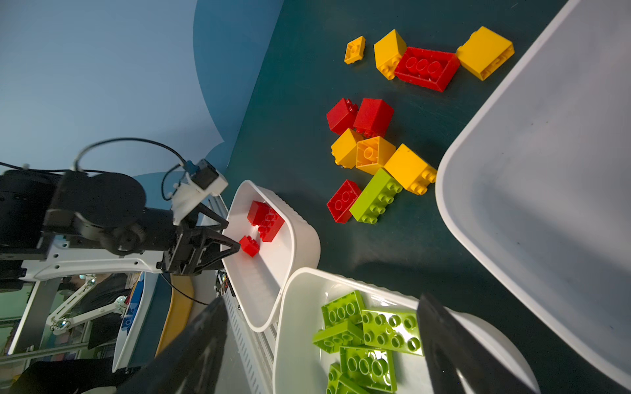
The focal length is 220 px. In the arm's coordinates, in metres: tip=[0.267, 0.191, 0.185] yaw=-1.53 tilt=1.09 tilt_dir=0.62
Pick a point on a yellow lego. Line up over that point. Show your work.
Yellow lego: at (487, 50)
Spot straight below the gripper: (449, 286)
Offset right in the picture ≈ 0.081 m
Offset up in the picture ≈ 0.200 m
Picture right, in the arm's axes = (cos(yaw), sin(yaw)) = (cos(-1.53), sin(-1.53)) = (0.041, -0.999)
Picture up, in the arm's axes = (-sin(yaw), cos(yaw)) = (0.999, 0.041)
Move = offset right × picture right + offset up × picture up = 0.081 × (0.041, -0.999) + 0.200 × (0.999, 0.041) = (0.203, -0.073) m
Target = tip + move = (0.267, 0.191) + (0.203, -0.073) = (0.470, 0.118) m
Distance to move = √(0.203² + (-0.073)²) = 0.216 m
Lined up before moving (within 0.02 m)? 0.216 ≥ 0.02, so no
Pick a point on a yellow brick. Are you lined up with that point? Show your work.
Yellow brick: at (391, 47)
Spot straight below the gripper: (449, 286)
Offset right in the picture ≈ -0.003 m
Offset up in the picture ≈ 0.265 m
Picture right, in the arm's axes = (cos(yaw), sin(yaw)) = (cos(-1.53), sin(-1.53)) = (0.041, -0.999)
Picture up, in the arm's axes = (-sin(yaw), cos(yaw)) = (0.999, 0.041)
Move = offset right × picture right + offset up × picture up = -0.003 × (0.041, -0.999) + 0.265 × (0.999, 0.041) = (0.265, 0.014) m
Target = tip + move = (0.267, 0.191) + (0.265, 0.014) = (0.532, 0.205) m
Distance to move = √(0.265² + 0.014²) = 0.265 m
Lined up (within 0.02 m)? 0.265 ≥ 0.02, so no
